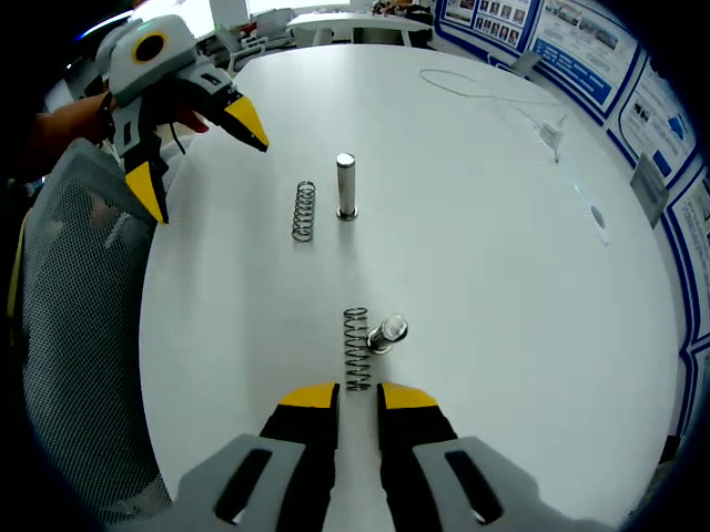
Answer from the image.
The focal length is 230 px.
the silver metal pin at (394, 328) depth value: 94 mm
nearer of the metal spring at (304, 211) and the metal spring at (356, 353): the metal spring at (356, 353)
